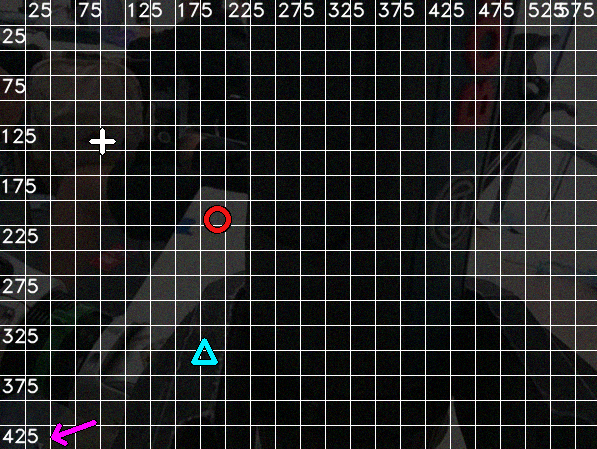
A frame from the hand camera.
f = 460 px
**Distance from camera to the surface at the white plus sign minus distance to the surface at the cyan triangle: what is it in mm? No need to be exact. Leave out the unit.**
1169

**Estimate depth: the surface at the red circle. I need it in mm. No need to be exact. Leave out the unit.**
566

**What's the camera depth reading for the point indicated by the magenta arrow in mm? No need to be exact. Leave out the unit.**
282

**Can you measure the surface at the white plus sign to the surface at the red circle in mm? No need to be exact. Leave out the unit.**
815

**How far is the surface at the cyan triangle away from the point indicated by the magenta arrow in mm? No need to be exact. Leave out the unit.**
278

